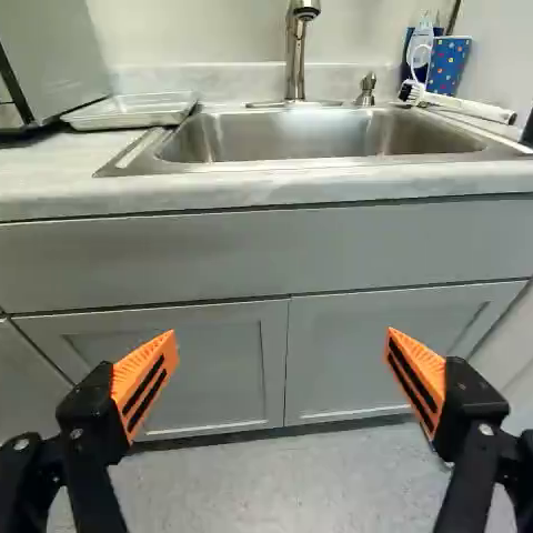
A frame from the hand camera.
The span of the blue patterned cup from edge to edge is 8 centimeters.
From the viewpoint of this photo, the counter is 31 centimeters away.
